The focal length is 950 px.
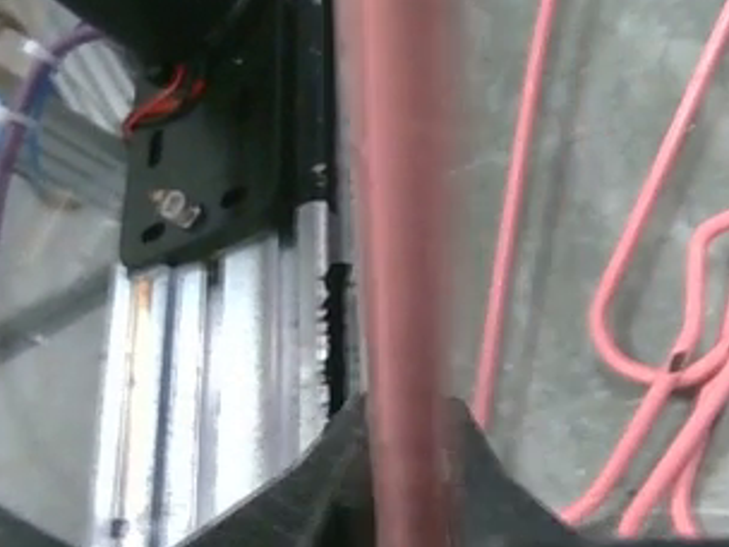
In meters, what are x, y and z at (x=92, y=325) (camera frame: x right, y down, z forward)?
(-0.093, 0.018, 0.331)

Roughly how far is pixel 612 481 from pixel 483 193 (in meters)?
0.089

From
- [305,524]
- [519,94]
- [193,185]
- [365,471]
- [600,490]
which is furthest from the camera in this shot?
[193,185]

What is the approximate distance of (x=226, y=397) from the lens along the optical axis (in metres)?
0.280

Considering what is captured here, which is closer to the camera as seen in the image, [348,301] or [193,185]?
[348,301]

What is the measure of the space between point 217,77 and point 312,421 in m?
0.131

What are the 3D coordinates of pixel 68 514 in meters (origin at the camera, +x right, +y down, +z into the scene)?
(-0.092, 0.076, 0.302)

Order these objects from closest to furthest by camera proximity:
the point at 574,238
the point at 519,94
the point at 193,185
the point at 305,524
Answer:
the point at 305,524
the point at 574,238
the point at 519,94
the point at 193,185

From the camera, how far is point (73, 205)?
368 mm

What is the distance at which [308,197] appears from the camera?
292 mm

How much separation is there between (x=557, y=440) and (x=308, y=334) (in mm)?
87

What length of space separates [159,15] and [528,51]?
125 millimetres

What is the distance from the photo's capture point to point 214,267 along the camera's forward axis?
12.04 inches

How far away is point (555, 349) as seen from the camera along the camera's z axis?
224mm

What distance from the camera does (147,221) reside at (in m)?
0.317

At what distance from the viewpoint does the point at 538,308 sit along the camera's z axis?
0.757ft

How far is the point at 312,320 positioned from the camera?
27.3cm

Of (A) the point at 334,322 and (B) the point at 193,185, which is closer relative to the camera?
(A) the point at 334,322

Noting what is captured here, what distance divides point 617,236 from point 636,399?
4.2 centimetres

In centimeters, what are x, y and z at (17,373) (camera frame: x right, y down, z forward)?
(-12.3, 3.6, 34.7)

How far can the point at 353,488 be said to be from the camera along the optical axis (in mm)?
109

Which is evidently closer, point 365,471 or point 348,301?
point 365,471

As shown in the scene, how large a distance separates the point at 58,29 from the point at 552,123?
0.848ft
